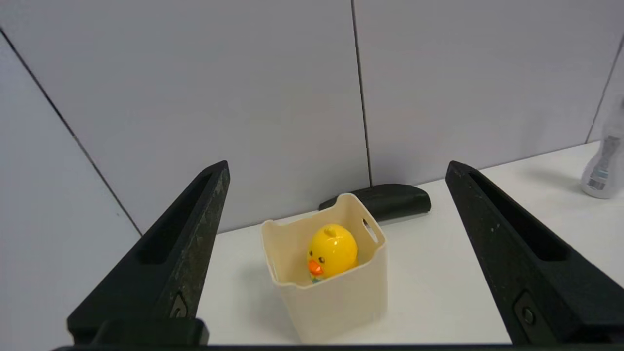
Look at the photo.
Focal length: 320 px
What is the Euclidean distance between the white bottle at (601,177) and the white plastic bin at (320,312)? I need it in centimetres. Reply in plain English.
It's about 44.6 cm.

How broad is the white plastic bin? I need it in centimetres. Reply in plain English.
10.8 cm or so.

